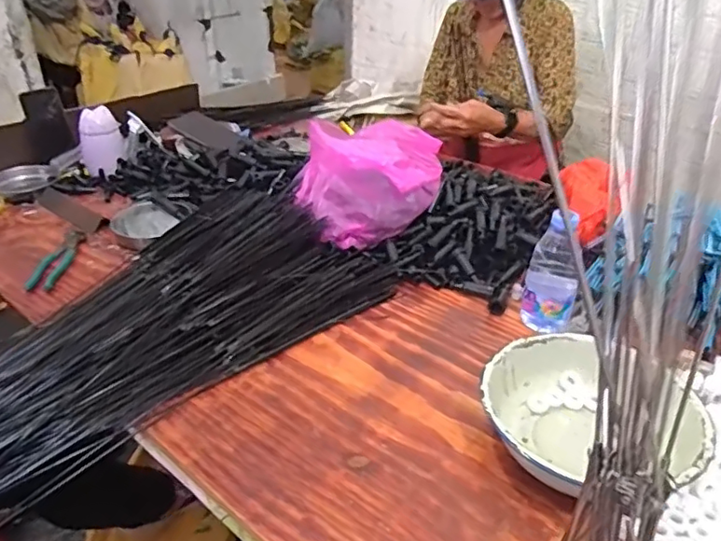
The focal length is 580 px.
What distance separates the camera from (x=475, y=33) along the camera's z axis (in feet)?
4.92

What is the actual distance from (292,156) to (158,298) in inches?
18.29

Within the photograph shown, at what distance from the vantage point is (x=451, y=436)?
0.62 metres

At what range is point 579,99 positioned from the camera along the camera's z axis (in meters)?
1.82

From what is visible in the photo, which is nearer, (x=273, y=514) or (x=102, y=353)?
(x=273, y=514)

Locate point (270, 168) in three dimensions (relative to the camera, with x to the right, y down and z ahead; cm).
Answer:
(-16.2, -18.5, 105.2)

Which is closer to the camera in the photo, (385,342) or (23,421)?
(23,421)

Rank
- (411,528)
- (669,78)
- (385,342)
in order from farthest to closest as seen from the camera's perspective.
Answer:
1. (669,78)
2. (385,342)
3. (411,528)

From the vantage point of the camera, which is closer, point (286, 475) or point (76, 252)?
point (286, 475)

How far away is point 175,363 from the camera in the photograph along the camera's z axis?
0.68m

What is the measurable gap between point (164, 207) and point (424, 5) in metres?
1.40

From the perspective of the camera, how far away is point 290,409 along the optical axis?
0.65 metres

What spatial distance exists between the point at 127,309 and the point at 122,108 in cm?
67.8

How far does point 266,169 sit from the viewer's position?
1.05 meters

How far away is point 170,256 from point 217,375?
247mm

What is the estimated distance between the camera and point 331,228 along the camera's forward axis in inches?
34.57

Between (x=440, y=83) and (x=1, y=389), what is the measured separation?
1.30 m

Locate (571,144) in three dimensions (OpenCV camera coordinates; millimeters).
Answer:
(669, -401, 1844)

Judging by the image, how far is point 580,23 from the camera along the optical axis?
1.75 m

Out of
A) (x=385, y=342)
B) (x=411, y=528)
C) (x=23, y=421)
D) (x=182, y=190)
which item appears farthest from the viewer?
(x=182, y=190)

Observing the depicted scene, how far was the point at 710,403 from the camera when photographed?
63.4 cm

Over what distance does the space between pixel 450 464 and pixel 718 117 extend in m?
1.54

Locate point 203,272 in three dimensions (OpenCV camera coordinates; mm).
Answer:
(-210, 3, 781)
